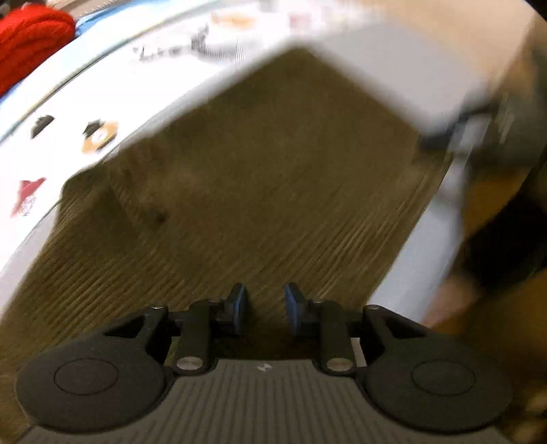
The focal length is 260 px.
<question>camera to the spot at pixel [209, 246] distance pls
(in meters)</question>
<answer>The camera is 0.164 m from the spot at pixel [209, 246].</answer>
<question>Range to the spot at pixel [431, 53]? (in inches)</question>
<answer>Maybe 16.5 in.</answer>
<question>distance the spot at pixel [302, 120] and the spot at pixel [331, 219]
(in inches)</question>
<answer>About 3.9 in, straight-line.</answer>
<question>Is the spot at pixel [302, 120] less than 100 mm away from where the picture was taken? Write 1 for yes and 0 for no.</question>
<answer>0</answer>
